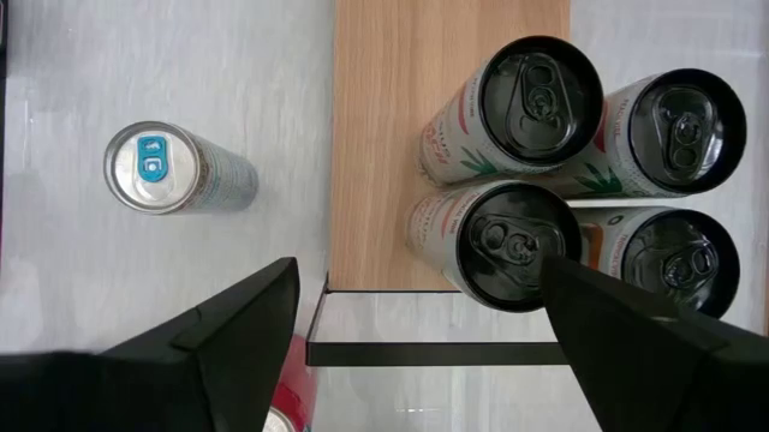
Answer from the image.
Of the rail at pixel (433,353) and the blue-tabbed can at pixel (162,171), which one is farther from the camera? Between the blue-tabbed can at pixel (162,171) and the rail at pixel (433,353), the object deeper in the scene is the blue-tabbed can.
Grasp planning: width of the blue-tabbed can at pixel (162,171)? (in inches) The real width of the blue-tabbed can at pixel (162,171) is roughly 1.8 in.
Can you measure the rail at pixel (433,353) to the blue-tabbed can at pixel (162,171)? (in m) The straight-line distance between the rail at pixel (433,353) and the blue-tabbed can at pixel (162,171) is 0.171 m.
